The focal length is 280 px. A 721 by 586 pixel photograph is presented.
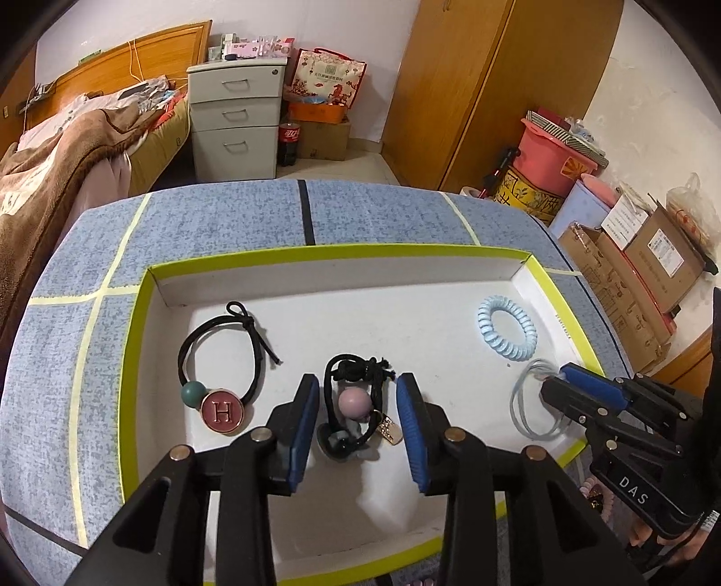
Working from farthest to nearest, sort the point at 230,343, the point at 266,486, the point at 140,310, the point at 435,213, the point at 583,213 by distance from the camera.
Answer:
1. the point at 583,213
2. the point at 435,213
3. the point at 230,343
4. the point at 140,310
5. the point at 266,486

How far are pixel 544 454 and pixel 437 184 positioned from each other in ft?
3.483

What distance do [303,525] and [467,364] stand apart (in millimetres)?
125

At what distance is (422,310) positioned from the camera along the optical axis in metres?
0.173

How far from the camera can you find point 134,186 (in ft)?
1.706

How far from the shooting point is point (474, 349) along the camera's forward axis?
0.164m

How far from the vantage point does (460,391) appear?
0.474 feet

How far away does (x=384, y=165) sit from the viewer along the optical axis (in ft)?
4.683

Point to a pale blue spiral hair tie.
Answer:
[507, 333]

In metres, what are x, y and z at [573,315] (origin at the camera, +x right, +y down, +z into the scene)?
(0.164, 0.004, 0.163)

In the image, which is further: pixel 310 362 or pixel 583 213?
pixel 583 213

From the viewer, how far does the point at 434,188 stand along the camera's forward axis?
97.5cm

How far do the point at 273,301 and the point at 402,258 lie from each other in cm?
8.1

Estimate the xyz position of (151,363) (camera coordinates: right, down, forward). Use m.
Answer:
(-0.100, 0.026, 0.107)

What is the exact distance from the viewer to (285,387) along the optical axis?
0.419 ft

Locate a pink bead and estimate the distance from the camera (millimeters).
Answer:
[356,401], 117 millimeters

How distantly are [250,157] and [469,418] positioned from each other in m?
1.246

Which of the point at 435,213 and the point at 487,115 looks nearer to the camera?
the point at 435,213

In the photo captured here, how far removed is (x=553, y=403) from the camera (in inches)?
5.26
